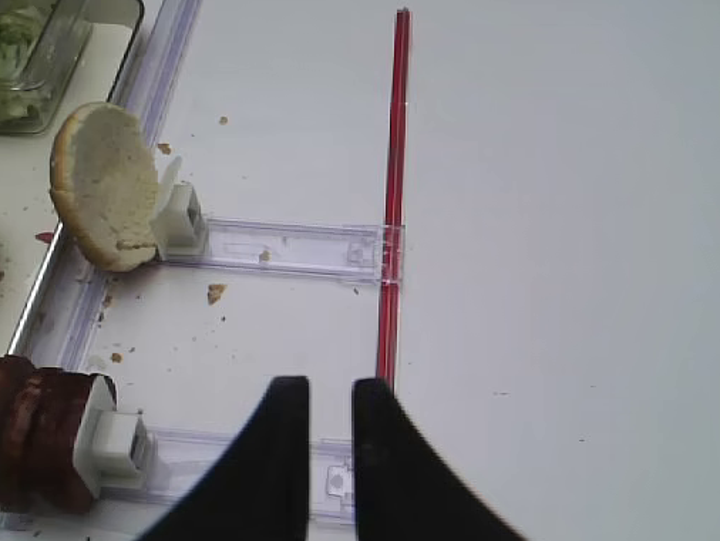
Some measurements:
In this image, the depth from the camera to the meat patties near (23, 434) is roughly twenty-eight centimetres.
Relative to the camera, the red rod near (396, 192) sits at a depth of forty-three centimetres.
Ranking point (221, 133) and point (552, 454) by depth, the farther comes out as point (221, 133).
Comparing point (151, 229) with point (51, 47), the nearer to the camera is point (151, 229).
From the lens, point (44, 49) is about forty-three centimetres away.
